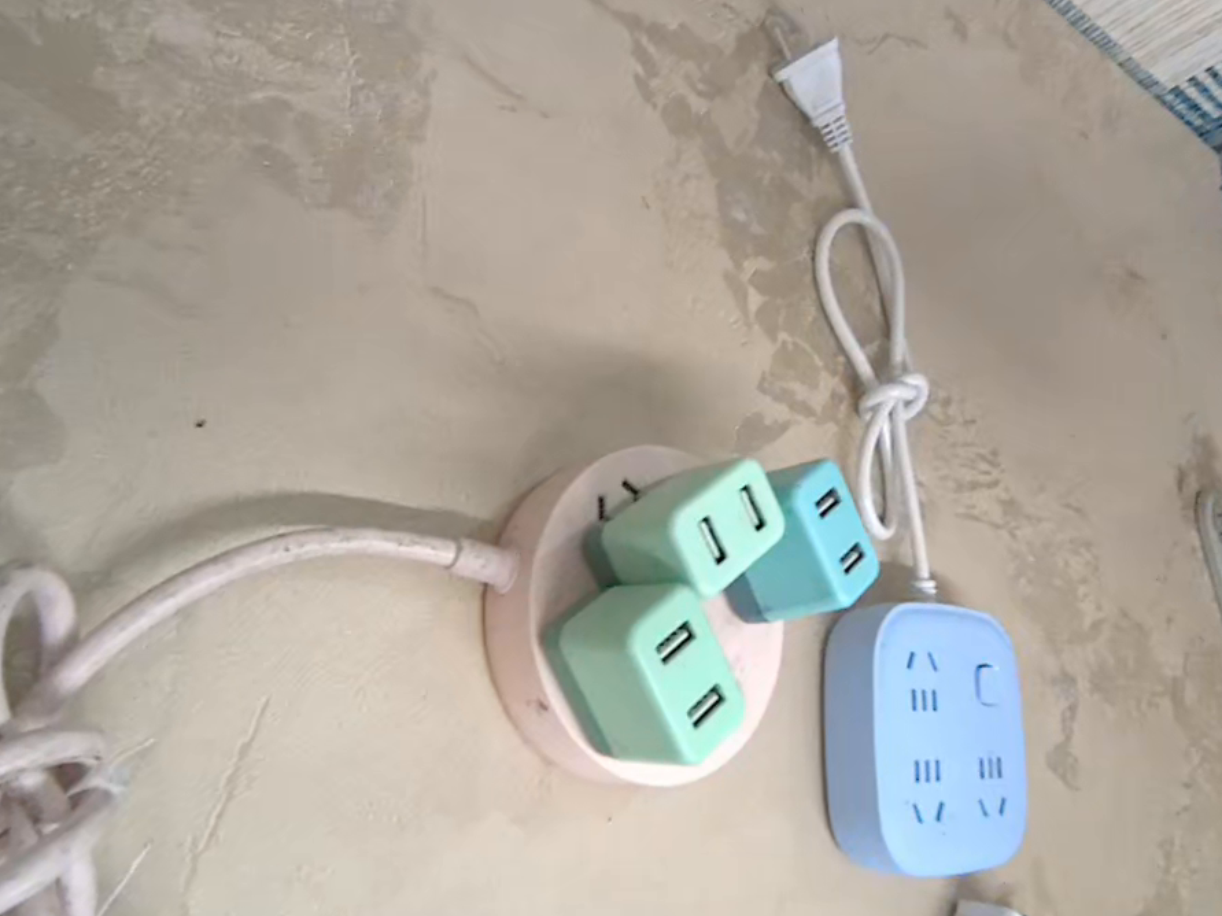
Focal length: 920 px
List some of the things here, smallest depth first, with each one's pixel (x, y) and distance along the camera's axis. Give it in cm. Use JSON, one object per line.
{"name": "green USB charger", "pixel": [645, 672], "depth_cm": 22.8}
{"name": "green USB charger", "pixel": [701, 529], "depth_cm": 25.1}
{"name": "round pink power strip", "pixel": [546, 531], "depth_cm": 27.0}
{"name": "blue power strip", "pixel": [926, 774], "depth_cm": 35.5}

